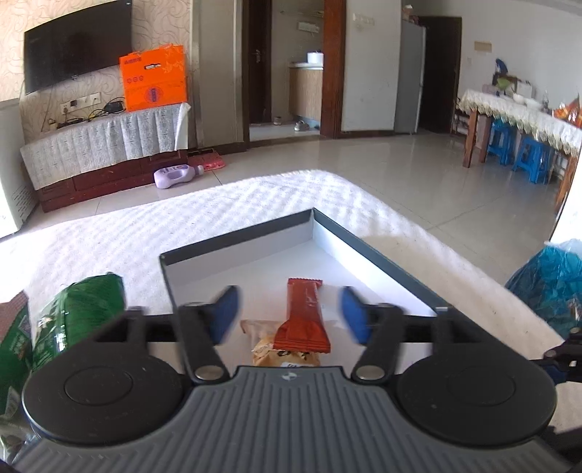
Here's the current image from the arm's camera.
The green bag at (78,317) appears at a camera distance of 13.4cm.
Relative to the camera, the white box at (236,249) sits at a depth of 26.2cm.
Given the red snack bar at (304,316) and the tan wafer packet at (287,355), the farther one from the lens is the red snack bar.
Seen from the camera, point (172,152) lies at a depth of 161.0cm.
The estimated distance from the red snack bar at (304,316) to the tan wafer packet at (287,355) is 3.3cm.
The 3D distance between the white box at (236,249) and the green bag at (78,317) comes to 16.1cm.
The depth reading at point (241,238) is 26.1cm.
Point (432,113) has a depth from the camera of 360.8cm.
